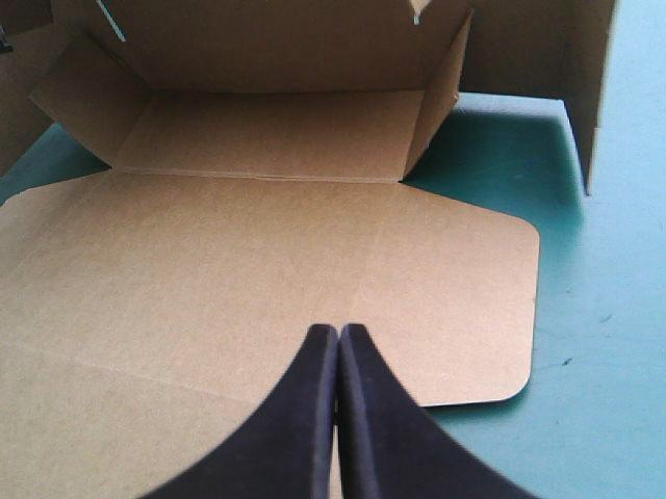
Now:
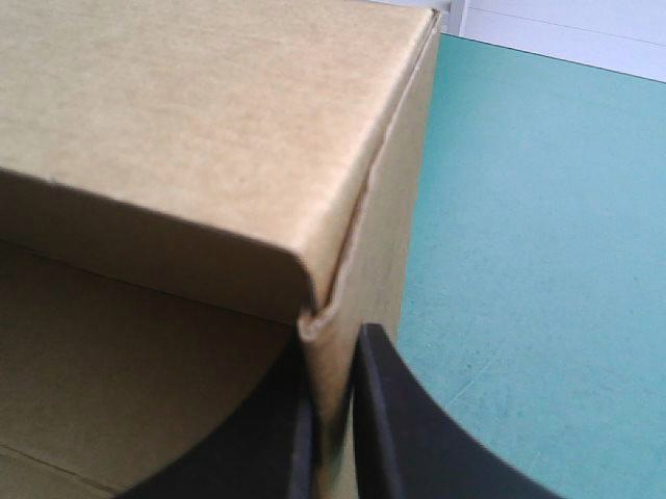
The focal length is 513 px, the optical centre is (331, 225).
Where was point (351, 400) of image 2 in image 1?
on the gripper
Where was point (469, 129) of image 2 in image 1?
out of view
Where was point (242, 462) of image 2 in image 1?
on the gripper
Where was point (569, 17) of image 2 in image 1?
out of view
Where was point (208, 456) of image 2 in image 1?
on the gripper
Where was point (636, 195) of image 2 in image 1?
out of view
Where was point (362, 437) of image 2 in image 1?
on the gripper
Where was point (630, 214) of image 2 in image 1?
out of view
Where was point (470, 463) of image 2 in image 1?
on the gripper
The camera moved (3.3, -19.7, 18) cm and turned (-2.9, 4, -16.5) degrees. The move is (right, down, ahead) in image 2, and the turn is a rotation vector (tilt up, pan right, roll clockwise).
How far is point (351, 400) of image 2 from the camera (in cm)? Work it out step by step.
In image 1: it moves with the camera, so can't triangulate
Depth by eye: about 11.0 cm
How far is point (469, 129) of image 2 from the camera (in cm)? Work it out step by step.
In image 1: out of view, so can't triangulate
Depth by eye: about 39.8 cm
